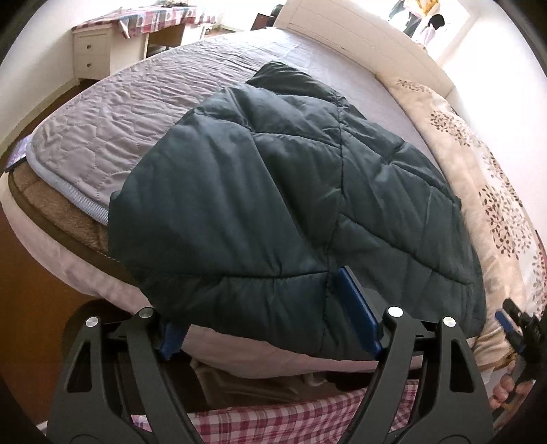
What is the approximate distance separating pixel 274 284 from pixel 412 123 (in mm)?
1276

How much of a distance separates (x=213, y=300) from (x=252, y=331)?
2.5cm

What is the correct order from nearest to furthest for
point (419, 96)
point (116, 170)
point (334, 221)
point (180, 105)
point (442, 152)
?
point (334, 221) < point (116, 170) < point (180, 105) < point (442, 152) < point (419, 96)

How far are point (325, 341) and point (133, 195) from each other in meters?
0.118

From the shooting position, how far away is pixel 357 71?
1.073 meters

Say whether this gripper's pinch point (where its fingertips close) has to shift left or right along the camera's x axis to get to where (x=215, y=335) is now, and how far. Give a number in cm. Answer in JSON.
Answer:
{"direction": "left", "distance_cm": 4.6}

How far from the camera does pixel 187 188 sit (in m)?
0.085

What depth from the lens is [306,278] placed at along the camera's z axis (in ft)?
0.334

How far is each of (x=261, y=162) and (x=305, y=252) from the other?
54 mm

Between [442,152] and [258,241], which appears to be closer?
[258,241]

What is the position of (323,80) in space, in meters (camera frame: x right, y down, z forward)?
(0.170, -0.448, 0.549)

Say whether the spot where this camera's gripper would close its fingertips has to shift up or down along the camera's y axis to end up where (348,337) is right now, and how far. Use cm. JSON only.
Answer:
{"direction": "down", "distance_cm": 3.1}

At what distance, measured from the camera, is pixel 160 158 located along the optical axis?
3.35 inches

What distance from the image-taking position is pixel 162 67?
29.7 cm

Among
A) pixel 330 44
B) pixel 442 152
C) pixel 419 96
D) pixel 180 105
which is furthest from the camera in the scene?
pixel 330 44

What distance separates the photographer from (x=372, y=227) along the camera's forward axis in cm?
13.0

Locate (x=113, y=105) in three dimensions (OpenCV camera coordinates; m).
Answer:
(-0.227, -0.165, 0.202)

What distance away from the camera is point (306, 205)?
0.382ft

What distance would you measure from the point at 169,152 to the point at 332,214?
96 mm

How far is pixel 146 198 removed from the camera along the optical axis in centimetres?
7.5

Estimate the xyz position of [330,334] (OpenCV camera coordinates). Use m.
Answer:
(0.033, 0.063, 0.098)

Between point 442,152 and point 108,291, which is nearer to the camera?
point 108,291

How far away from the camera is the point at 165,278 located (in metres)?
0.075

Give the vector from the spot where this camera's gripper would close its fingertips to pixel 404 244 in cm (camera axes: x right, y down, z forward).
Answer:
(10.2, -1.6, 0.3)

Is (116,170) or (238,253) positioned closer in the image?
(238,253)

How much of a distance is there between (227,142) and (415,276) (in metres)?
0.162

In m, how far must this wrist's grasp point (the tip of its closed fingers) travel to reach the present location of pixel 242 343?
0.082
